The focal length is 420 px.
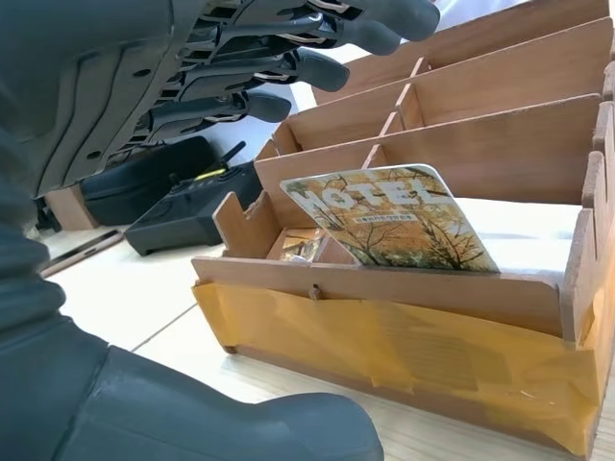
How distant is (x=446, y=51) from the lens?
23.4 cm

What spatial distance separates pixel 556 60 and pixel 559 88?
13mm

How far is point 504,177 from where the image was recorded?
0.578 ft

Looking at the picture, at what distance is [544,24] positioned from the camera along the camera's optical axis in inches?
7.78

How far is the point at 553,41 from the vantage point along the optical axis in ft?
0.594

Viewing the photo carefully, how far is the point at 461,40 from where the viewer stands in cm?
22.6

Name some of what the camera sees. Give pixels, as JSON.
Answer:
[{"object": "room key", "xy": [390, 219]}]

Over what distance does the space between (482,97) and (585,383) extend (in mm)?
150

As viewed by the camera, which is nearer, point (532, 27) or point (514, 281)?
point (514, 281)

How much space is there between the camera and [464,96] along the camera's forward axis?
0.216 m

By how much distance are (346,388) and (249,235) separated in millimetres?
116

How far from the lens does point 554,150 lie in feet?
0.522

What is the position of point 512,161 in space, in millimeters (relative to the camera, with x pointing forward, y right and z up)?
(171, 88, 30)

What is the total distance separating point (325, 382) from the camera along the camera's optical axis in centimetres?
20.7

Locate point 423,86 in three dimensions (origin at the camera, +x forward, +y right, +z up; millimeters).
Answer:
(226, 65, 80)

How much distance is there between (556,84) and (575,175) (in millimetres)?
56
